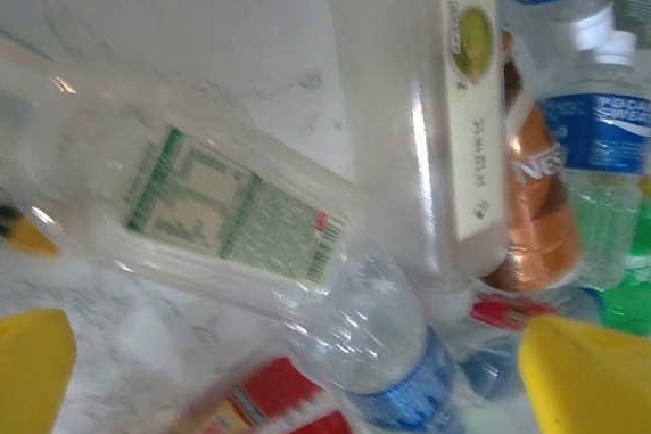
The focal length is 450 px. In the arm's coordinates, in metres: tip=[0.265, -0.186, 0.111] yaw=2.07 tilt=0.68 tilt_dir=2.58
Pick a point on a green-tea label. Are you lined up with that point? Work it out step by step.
Green-tea label: at (189, 198)
Spot straight below the gripper: (206, 265)
Offset right in the picture ~ -0.005 m
Offset up in the picture ~ 0.021 m
Picture right, in the arm's axes = (cos(yaw), sin(yaw)) = (cos(2.07), sin(2.07)) = (-0.479, 0.878)
Picture up, in the arm's axes = (-sin(yaw), cos(yaw)) = (-0.878, -0.479)
Move = offset right * picture right + offset up * picture up = -0.005 * (-0.479, 0.878) + 0.021 * (-0.878, -0.479) = (-0.016, -0.014) m
Target = tip + move = (0.265, -0.186) + (-0.016, -0.014) = (0.249, -0.200) m
Distance to move = sqrt((-0.016)**2 + (-0.014)**2) = 0.021 m
Lined up (within 0.02 m)? 0.021 >= 0.02, so no
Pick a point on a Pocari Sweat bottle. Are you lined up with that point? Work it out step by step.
Pocari Sweat bottle: at (596, 109)
Spot straight below the gripper: (206, 265)
Offset right in the picture ~ 0.256 m
Offset up in the picture ~ 0.041 m
Picture right, in the arm's axes = (cos(yaw), sin(yaw)) = (cos(2.07), sin(2.07)) = (-0.479, 0.878)
Picture up, in the arm's axes = (-sin(yaw), cos(yaw)) = (-0.878, -0.479)
Move = offset right * picture right + offset up * picture up = 0.256 * (-0.479, 0.878) + 0.041 * (-0.878, -0.479) = (-0.159, 0.205) m
Target = tip + move = (0.265, -0.186) + (-0.159, 0.205) = (0.106, 0.019) m
Distance to move = sqrt((-0.159)**2 + 0.205**2) = 0.259 m
Lined up (within 0.02 m)? 0.259 >= 0.02, so no
